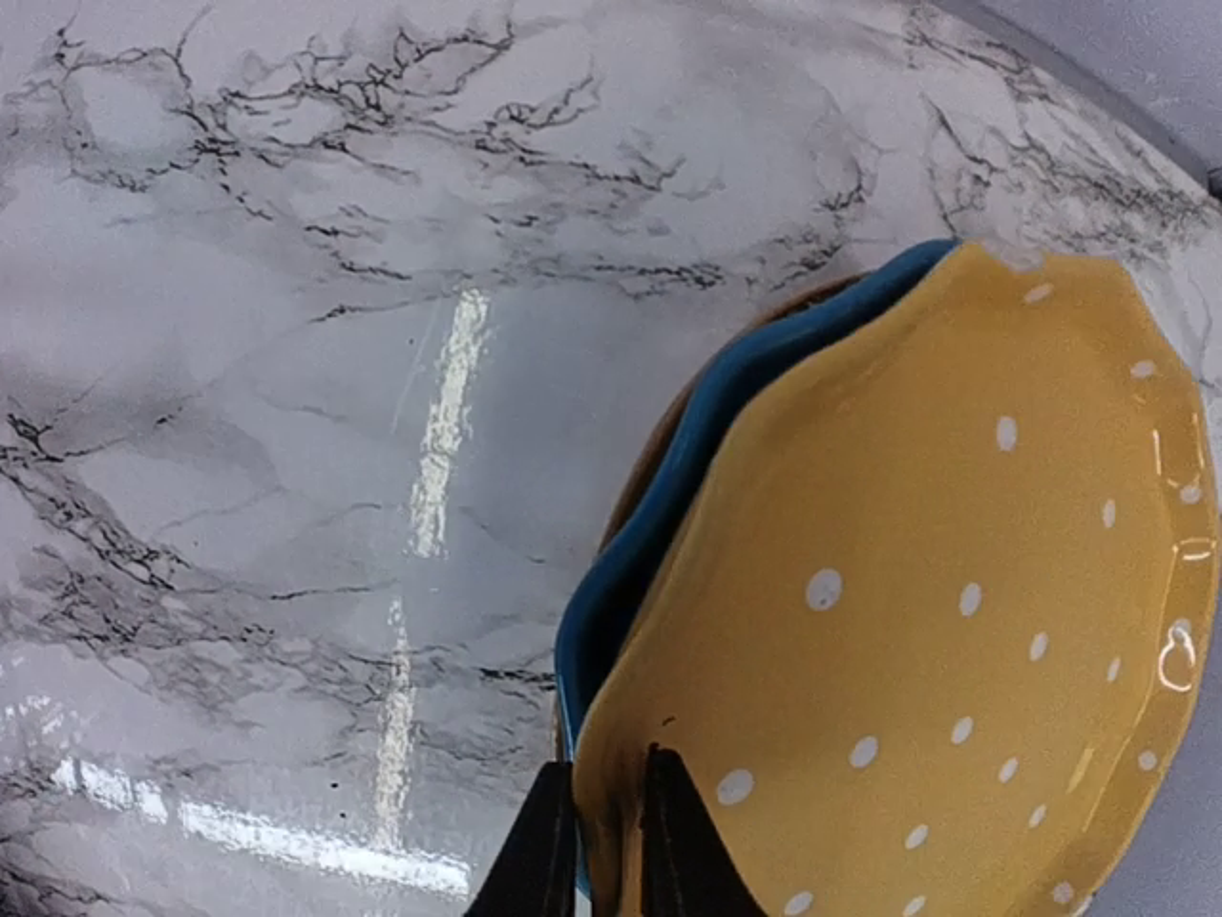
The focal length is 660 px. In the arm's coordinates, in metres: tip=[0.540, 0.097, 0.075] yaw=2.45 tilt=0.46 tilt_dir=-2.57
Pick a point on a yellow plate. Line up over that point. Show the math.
Yellow plate: pixel (913, 650)
Going straight down, the gripper lands at: (602, 787)
Offset right in the image ≈ 0.064 m
Offset up in the image ≈ 0.012 m
Image right, in the arm's axes = (cos(yaw), sin(yaw)) = (cos(2.45), sin(2.45)) = (-0.770, 0.638)
Image up, in the arm's axes = (-sin(yaw), cos(yaw)) = (-0.638, -0.770)
Move = offset right · image right + offset up · image up = 0.064 · (-0.770, 0.638) + 0.012 · (-0.638, -0.770) = (-0.057, 0.032) m
Goal = tip + move = (0.540, 0.097) + (-0.057, 0.032) = (0.483, 0.129) m
Length of the move = √((-0.057)² + 0.032²) = 0.065 m
Lined up to begin with (within 0.02 m)? 0.065 ≥ 0.02, so no
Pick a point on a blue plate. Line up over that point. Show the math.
Blue plate: pixel (600, 612)
Going straight down, the gripper lands at: (602, 787)
Offset right in the image ≈ 0.001 m
Offset up in the image ≈ 0.025 m
Image right, in the arm's axes = (cos(yaw), sin(yaw)) = (cos(2.45), sin(2.45)) = (-0.770, 0.638)
Image up, in the arm's axes = (-sin(yaw), cos(yaw)) = (-0.638, -0.770)
Move = offset right · image right + offset up · image up = 0.001 · (-0.770, 0.638) + 0.025 · (-0.638, -0.770) = (-0.017, -0.019) m
Goal = tip + move = (0.540, 0.097) + (-0.017, -0.019) = (0.523, 0.078) m
Length of the move = √((-0.017)² + (-0.019)²) = 0.025 m
Lined up to begin with (within 0.02 m)? 0.025 ≥ 0.02, so no
